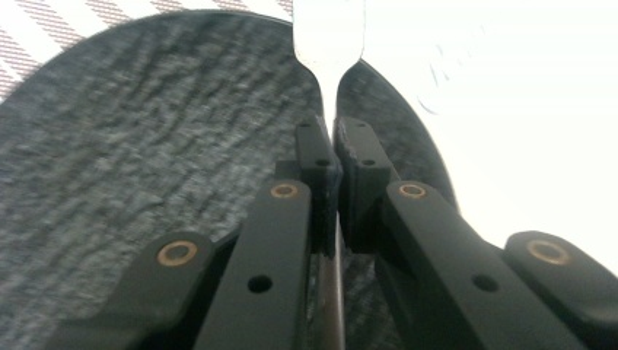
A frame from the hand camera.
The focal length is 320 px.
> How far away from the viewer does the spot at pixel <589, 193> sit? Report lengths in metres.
around 0.16 m
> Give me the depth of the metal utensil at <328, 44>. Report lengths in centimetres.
around 11 cm
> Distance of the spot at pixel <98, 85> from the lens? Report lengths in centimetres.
around 13 cm
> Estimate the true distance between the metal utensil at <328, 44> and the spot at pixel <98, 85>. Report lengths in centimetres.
around 10 cm
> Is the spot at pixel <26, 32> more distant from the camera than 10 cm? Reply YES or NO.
YES
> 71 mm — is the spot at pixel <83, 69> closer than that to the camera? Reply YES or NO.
NO
